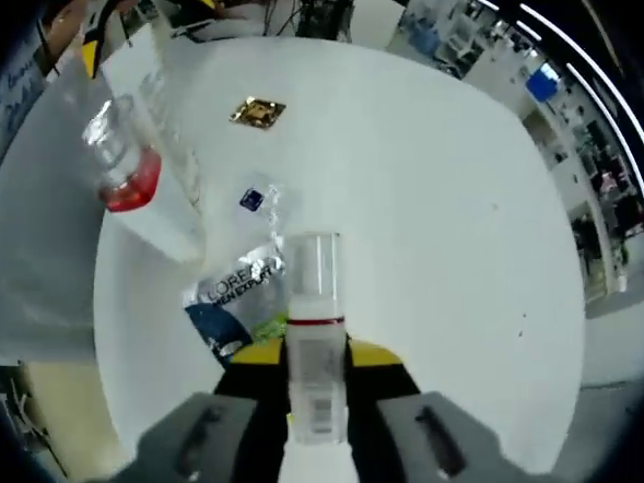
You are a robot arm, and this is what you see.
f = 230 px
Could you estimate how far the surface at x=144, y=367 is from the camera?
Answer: approx. 5.9 inches
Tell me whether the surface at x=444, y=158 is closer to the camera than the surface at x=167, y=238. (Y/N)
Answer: N
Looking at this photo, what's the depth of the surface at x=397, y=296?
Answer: approx. 9.0 inches
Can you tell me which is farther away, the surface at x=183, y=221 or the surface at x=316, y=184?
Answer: the surface at x=316, y=184
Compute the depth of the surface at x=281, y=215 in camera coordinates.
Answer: approx. 9.1 inches
